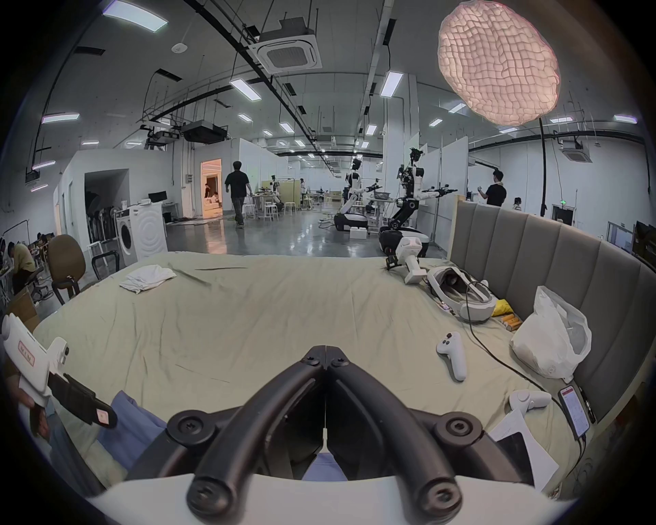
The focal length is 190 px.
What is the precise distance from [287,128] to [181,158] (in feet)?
13.515

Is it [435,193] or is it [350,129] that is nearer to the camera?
[435,193]

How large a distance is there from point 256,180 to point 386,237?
5961 mm

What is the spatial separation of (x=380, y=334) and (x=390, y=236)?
2224mm

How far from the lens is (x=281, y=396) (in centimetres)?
6.0

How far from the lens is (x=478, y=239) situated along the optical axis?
718 millimetres

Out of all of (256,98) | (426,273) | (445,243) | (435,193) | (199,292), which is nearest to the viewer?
(199,292)

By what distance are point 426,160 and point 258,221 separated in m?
4.461

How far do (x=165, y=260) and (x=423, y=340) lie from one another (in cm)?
133.1

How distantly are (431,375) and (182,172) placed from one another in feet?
27.197

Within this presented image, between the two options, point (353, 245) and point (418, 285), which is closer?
point (418, 285)

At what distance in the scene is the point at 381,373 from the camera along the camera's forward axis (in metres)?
0.348

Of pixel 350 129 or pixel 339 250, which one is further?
pixel 350 129

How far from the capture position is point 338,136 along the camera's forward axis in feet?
21.117

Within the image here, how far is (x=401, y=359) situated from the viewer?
0.382 metres

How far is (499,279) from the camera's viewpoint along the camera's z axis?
0.572 meters

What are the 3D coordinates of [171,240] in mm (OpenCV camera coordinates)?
(-3714, -537, 3598)

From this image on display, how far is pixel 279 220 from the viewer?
5.264 meters

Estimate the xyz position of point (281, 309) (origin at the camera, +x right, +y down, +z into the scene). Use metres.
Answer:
(-0.139, 0.139, 0.553)

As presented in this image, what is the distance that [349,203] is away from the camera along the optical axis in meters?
3.960

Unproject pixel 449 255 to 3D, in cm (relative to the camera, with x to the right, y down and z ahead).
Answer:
(71.2, -4.3, 99.6)

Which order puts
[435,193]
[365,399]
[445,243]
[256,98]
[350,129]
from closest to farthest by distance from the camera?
1. [365,399]
2. [435,193]
3. [445,243]
4. [256,98]
5. [350,129]

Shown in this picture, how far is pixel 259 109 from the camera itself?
5.275m
